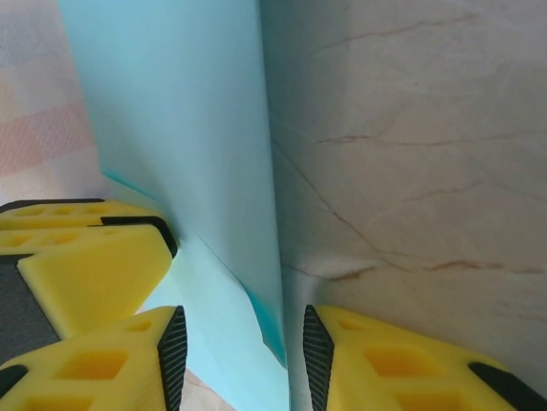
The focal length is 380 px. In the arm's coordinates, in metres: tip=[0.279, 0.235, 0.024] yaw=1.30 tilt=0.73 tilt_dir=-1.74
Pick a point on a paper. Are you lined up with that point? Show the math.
Paper: pixel (163, 23)
Spot straight below the gripper: (275, 294)
Gap right in the picture ~ -0.035 m
Gap up in the picture ~ 0.065 m
Picture right, in the arm's axes = (cos(yaw), sin(yaw)) = (cos(1.30), sin(1.30)) = (0.267, 0.964)
Picture up, in the arm's axes = (-sin(yaw), cos(yaw)) = (-0.964, 0.267)
Move = gap right * picture right + gap up * picture up = -0.035 * (0.267, 0.964) + 0.065 * (-0.964, 0.267) = (-0.072, -0.016) m
Target = tip + move = (0.279, 0.235) + (-0.072, -0.016) = (0.207, 0.219) m
Distance to move = sqrt((-0.072)**2 + (-0.016)**2) = 0.074 m
Lined up (within 0.02 m)? 0.074 >= 0.02, so no
